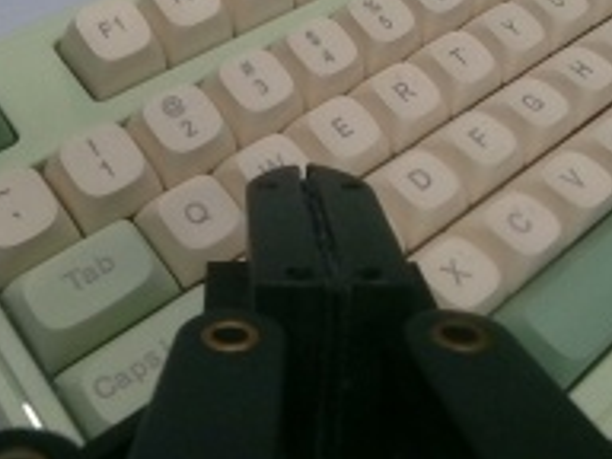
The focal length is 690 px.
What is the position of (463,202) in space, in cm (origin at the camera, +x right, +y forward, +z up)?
(3.2, 14.8, 0.6)

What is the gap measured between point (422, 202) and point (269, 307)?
0.07m

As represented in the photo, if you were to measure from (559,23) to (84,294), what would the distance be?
135mm

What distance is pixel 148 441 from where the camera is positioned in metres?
0.06

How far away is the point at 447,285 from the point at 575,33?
0.290 ft

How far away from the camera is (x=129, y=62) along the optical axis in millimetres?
143

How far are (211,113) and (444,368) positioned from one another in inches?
3.47

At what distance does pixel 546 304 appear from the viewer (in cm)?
13.7

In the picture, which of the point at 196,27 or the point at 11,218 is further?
the point at 196,27

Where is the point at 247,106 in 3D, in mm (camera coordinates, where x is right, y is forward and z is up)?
(-13, 143, 26)

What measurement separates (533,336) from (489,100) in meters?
0.06

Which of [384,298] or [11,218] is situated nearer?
[384,298]

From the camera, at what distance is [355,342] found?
0.254 feet

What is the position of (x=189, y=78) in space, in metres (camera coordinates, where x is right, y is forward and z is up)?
(-0.026, 0.151, 0.034)

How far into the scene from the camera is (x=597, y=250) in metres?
0.14

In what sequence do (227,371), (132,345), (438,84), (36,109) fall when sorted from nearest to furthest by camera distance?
(227,371)
(132,345)
(36,109)
(438,84)

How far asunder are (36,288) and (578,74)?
0.13 metres

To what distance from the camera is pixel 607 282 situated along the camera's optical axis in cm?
14.2

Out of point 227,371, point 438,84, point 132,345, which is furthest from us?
point 438,84

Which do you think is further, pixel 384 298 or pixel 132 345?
pixel 132 345

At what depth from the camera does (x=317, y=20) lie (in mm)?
158

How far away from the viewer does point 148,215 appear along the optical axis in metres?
0.13

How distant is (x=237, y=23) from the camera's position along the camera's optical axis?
16.0 centimetres
